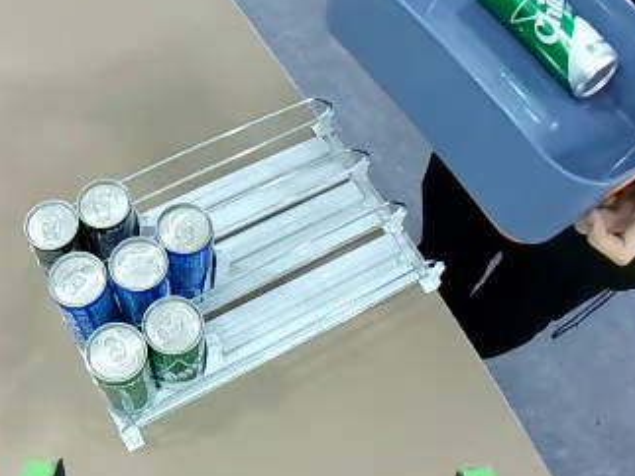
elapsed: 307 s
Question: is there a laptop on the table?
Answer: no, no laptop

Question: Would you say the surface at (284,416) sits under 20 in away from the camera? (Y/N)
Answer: N

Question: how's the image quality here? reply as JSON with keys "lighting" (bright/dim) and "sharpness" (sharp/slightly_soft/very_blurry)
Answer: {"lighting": "bright", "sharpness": "slightly_soft"}

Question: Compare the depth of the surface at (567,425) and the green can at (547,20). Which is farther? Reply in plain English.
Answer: The surface at (567,425) sits farther back.

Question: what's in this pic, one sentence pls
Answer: Several drink cans stand at one end of a white slotted rack on a tan surface, while a person holds a blue-grey bin with a green and white can in it.

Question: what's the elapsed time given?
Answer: 307 s

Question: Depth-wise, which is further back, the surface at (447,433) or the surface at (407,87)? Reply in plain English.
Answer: The surface at (447,433), by depth.

